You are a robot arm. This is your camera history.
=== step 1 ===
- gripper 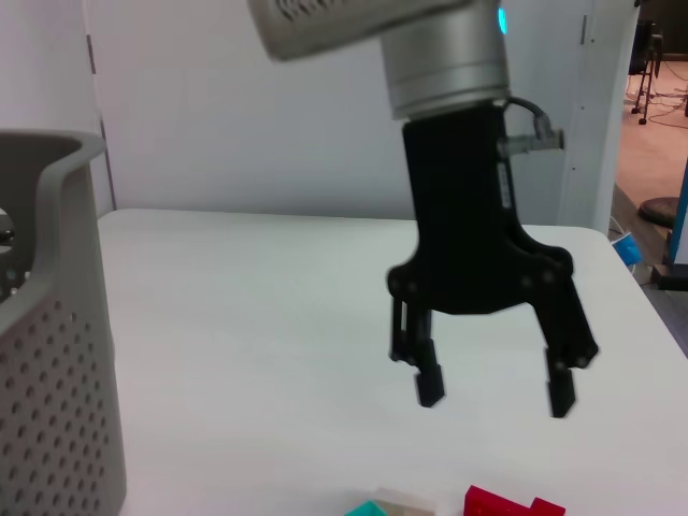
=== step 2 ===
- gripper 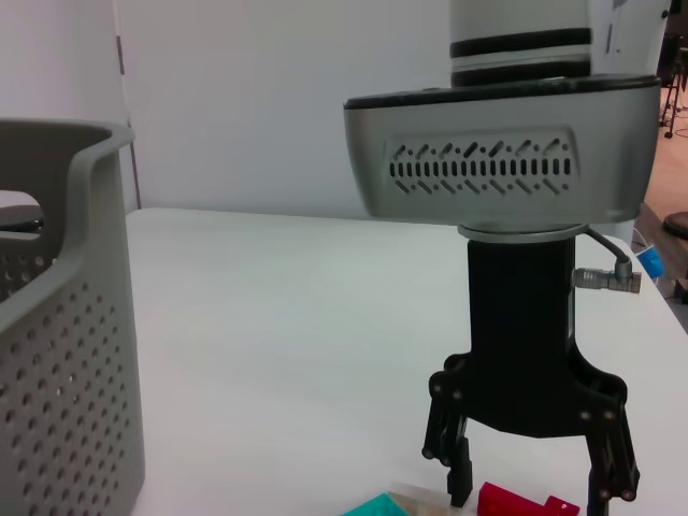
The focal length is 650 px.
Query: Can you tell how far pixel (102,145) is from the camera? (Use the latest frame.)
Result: 26.8 cm.
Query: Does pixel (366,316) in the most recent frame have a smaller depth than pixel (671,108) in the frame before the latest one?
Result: Yes.
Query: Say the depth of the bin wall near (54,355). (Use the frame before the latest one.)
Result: 25.7 cm.
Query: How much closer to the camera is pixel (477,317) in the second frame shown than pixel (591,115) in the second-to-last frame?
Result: 129.3 cm.
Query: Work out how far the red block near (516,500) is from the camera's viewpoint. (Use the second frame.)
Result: 33.2 cm.
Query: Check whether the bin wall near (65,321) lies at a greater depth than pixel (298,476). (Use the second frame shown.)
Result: No.
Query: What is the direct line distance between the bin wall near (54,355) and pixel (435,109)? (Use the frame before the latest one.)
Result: 18.1 cm.
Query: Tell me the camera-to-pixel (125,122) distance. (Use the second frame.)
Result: 79.4 cm.
